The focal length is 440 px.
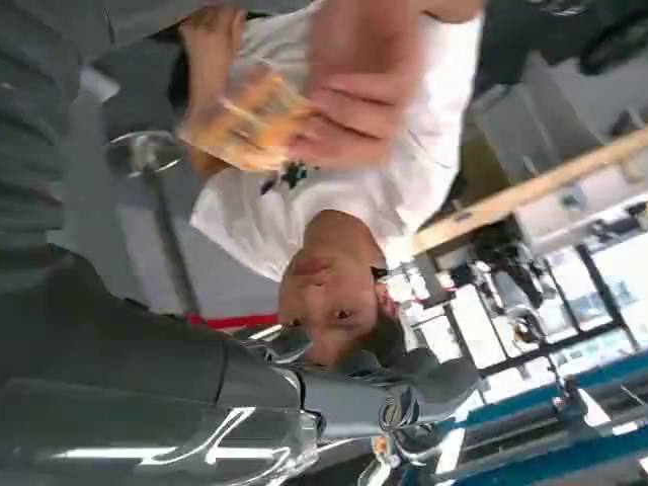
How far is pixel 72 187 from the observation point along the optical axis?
1313mm

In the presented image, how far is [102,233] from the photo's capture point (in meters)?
1.323

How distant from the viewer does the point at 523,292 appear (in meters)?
3.380

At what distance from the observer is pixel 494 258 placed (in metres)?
3.473

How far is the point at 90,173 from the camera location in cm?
138.7

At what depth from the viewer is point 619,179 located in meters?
2.091

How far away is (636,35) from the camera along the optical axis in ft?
4.890

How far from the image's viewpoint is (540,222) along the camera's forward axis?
2219 mm

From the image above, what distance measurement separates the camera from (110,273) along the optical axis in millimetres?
1280
